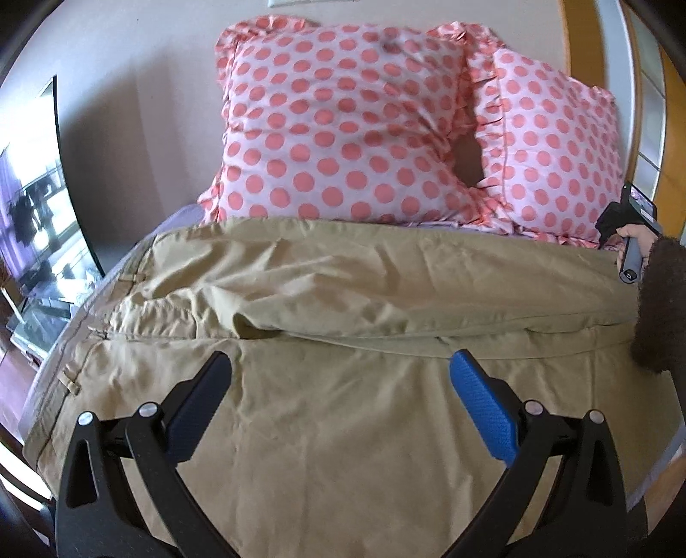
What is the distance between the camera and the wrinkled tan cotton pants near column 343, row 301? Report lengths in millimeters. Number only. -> 214
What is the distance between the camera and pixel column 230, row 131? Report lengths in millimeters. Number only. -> 353
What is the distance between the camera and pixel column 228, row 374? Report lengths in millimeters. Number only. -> 104
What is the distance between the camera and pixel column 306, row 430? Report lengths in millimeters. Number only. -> 155
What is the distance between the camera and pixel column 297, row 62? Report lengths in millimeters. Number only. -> 312
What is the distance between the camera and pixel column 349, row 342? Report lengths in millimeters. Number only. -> 210
